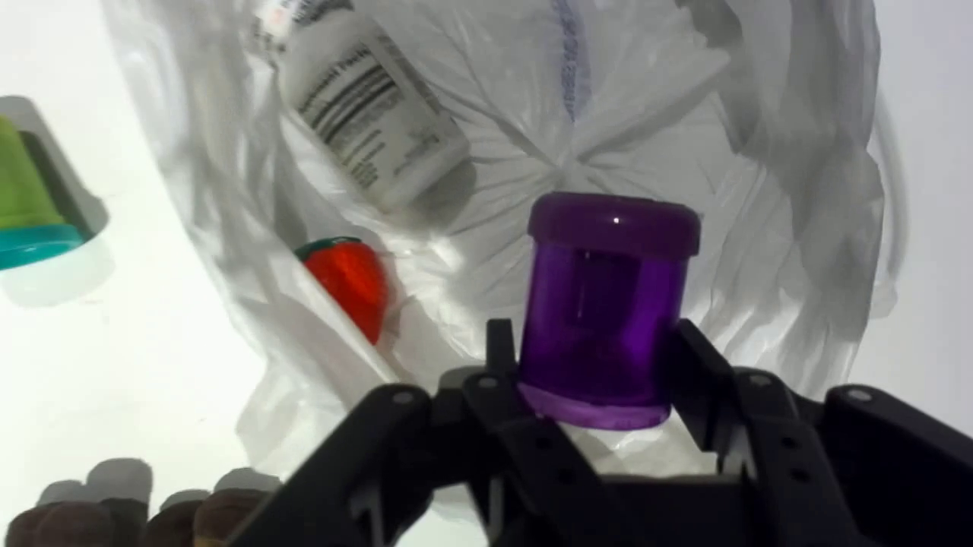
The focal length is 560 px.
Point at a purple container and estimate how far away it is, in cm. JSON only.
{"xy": [603, 304], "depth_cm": 14.0}
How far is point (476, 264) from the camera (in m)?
0.253
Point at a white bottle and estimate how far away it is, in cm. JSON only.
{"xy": [375, 122], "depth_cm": 19.7}
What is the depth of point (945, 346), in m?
0.294
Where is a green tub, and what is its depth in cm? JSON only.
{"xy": [26, 182], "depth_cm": 21.1}
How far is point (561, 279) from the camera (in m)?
0.143
